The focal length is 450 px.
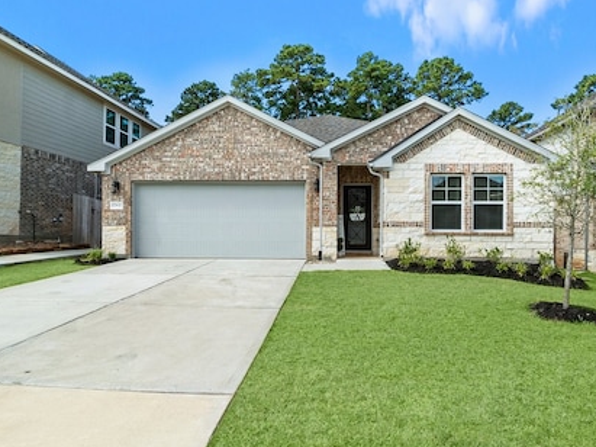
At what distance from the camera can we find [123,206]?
1434 centimetres

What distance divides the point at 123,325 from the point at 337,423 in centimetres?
385

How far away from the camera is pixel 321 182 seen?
13.5 m

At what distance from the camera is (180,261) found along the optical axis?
520 inches

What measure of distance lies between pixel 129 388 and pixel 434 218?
10.3 meters

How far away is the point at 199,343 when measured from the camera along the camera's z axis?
5269 mm

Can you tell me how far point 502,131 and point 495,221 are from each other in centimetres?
255

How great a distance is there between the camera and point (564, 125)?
7378mm

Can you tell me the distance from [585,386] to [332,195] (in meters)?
9.98

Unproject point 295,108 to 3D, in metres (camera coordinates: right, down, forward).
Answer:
(-0.13, -9.10, 35.81)

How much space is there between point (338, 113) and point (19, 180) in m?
23.2

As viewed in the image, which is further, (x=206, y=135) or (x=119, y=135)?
(x=119, y=135)

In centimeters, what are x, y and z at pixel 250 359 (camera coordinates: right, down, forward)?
(-47, 137, 462)

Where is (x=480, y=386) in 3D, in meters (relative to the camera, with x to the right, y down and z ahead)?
(1.58, 1.41, 3.76)

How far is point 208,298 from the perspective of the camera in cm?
786

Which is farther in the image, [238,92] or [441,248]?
[238,92]

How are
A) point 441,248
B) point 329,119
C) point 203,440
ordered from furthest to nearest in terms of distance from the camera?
point 329,119, point 441,248, point 203,440

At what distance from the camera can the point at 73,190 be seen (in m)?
19.2

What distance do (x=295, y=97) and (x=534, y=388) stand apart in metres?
34.0

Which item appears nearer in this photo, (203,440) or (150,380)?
(203,440)

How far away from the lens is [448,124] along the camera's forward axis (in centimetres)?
1255

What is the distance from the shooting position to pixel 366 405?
3.44 metres

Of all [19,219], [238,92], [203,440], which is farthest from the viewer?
[238,92]
